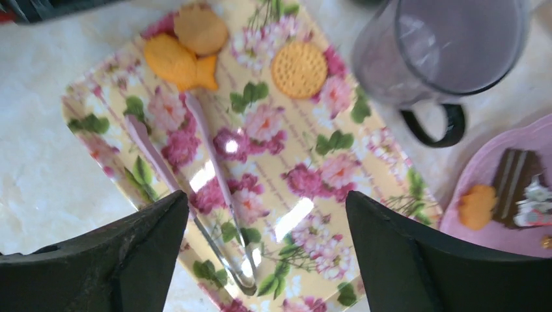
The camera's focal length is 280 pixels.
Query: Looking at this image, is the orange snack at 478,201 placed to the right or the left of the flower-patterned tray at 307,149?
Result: right
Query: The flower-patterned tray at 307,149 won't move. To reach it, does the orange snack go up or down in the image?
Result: up
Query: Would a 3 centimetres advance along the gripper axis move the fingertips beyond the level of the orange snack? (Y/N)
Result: N
